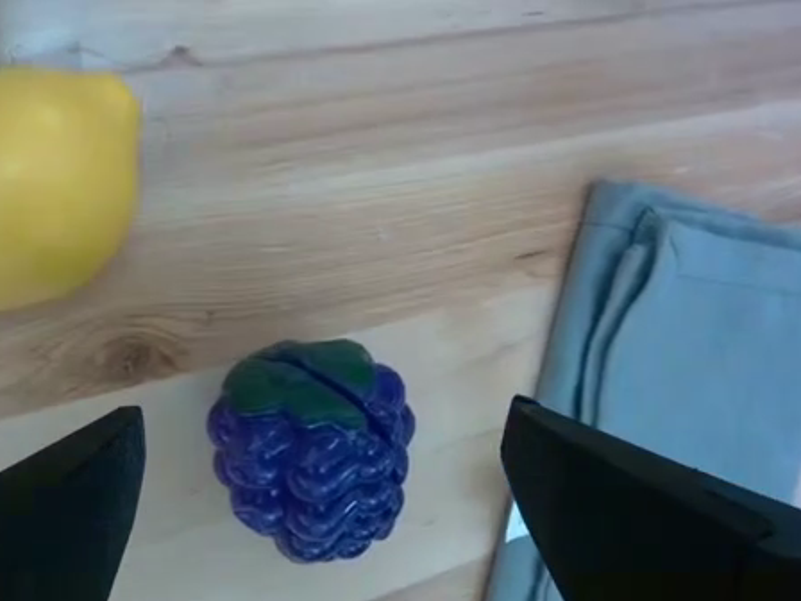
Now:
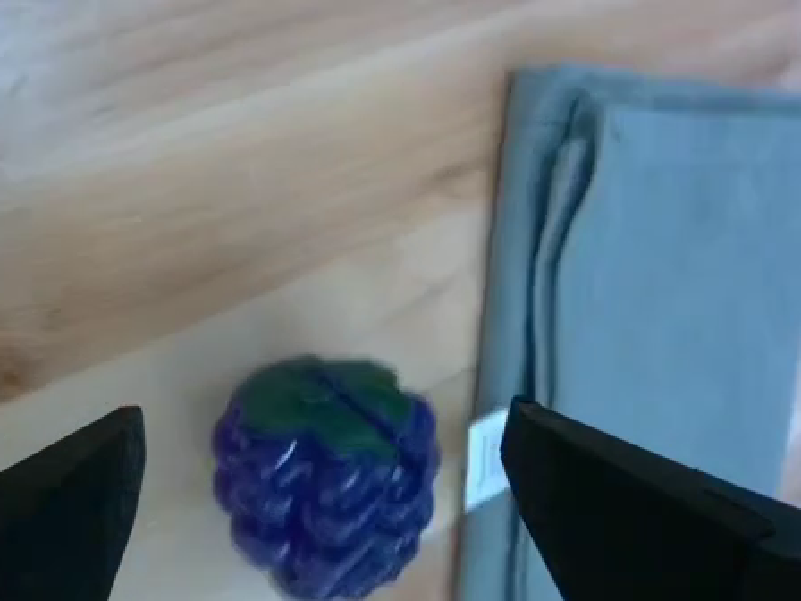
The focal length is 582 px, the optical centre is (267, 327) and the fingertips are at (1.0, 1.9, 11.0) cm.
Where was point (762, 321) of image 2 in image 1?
[774, 423]
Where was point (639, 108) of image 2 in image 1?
[695, 228]
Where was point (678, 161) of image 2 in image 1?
[723, 278]
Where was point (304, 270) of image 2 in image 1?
[409, 313]
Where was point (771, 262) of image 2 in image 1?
[788, 375]
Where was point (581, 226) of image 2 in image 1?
[635, 315]
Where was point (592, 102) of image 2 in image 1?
[656, 217]
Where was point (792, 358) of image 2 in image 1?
[796, 461]
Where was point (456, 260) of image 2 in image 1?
[527, 327]
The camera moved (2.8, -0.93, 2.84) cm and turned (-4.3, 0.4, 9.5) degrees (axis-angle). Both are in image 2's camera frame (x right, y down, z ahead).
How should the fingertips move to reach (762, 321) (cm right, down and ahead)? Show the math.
Same point in image 1: (774, 423)
Lens distortion: small
Corrected for the turn = (774, 423) rotated by (4.3, -0.4, -9.5) degrees = (770, 295)
Disparity in y = 295 - 321 = -26 px
Pixels from centre = 295 - 327 = -32 px
Depth = (focal length * move down - pixels from centre * move ahead) / disparity = (582 * (-0.93) - (-32) * 2.84) / (-26) = (-541.26 - (-90.88)) / (-26) = -450.38 / (-26) = 17.3 cm
Right of the camera ~ 15.0 cm
Down from the camera ~ -0.2 cm
From the fingertips = (right, down, depth) - fingertips = (15.0, -0.2, 17.3) - (1.0, 1.9, 11.0) = (14.0, -2.1, 6.3) cm
Between the fingers? no
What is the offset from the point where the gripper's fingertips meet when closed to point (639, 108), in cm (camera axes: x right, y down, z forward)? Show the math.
Same point in image 1: (695, 228)
Lens distortion: small
Corrected for the turn = (695, 228) rotated by (4.3, -0.4, -9.5) degrees = (671, 113)
Disparity in x = 671 - 639 = 32 px
Pixels from centre = 671 - 267 = 404 px
Depth = (focal length * move right - pixels from centre * move ahead) / disparity = (582 * 2.8 - 404 * 2.84) / 32 = (1629.6 - 1147.36) / 32 = 482.24 / 32 = 15.1 cm
Right of the camera = (x - centre x) * depth / focal length = (639 - 267) * 15.1 / 582 = 9.7 cm
Down from the camera = (y - centre y) * depth / focal length = (108 - 327) * 15.1 / 582 = -5.7 cm
From the fingertips = (right, down, depth) - fingertips = (9.7, -5.7, 15.1) - (1.0, 1.9, 11.0) = (8.7, -7.6, 4.1) cm
Between the fingers? no
